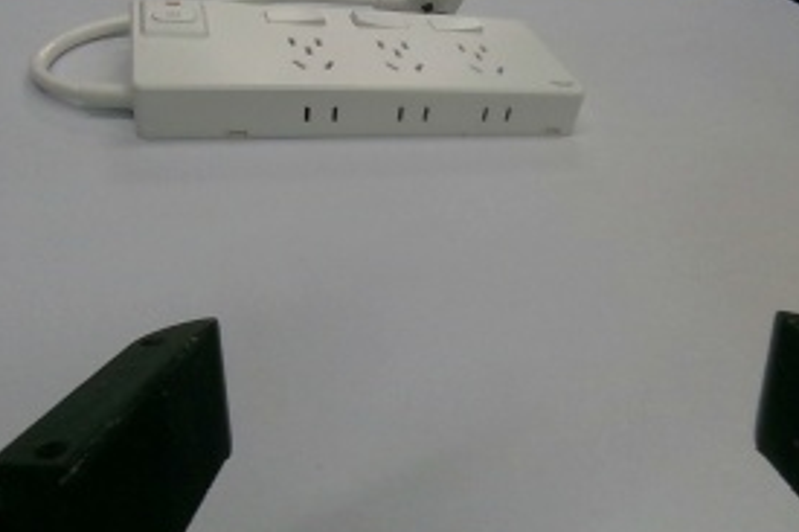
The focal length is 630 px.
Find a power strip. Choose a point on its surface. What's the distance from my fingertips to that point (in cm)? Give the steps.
Where the fingertips would meet: pixel (485, 344), depth ~ 11.2 cm
Power strip: pixel (248, 71), depth ~ 27.4 cm
Forward = object depth - fingertip depth = 27.4 - 11.2 = 16.2 cm
Right of the fingertips ~ -8.8 cm
Down from the fingertips ~ -11.0 cm
Distance = sqrt(forward**2 + right**2 + down**2) = sqrt(16.2**2 + (-8.8)**2 + (-11.0)**2) = 21.5 cm
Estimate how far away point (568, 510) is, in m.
0.180
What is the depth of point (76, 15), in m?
0.331
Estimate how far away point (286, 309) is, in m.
0.213
